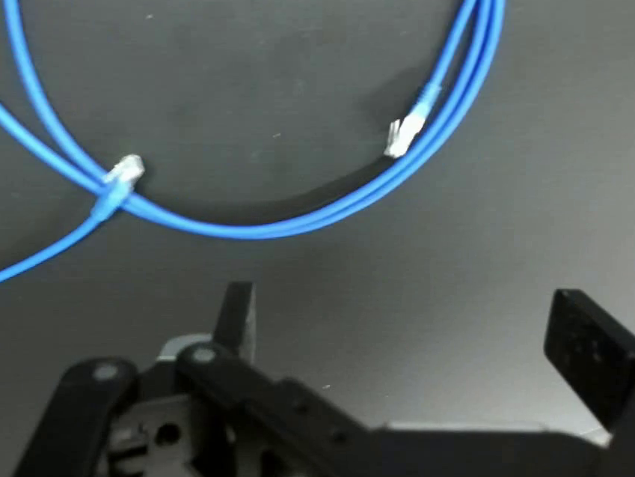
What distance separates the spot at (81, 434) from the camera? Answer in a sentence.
Relative to the camera, the spot at (81, 434) sits at a depth of 0.088 meters.

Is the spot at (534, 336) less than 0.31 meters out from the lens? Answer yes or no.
No.

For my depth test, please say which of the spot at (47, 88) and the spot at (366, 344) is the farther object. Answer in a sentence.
Seen from the camera, of the spot at (47, 88) and the spot at (366, 344) the further one is the spot at (366, 344).

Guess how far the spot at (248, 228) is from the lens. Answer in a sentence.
The picture puts the spot at (248, 228) at a depth of 0.325 meters.

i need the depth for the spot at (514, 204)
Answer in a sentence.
The z-distance from the camera to the spot at (514, 204) is 0.338 meters.

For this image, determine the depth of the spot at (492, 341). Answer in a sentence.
Measured from the camera, the spot at (492, 341) is 0.384 meters away.

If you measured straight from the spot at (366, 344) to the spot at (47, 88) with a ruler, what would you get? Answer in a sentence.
The spot at (366, 344) and the spot at (47, 88) sit about 0.249 meters from each other.

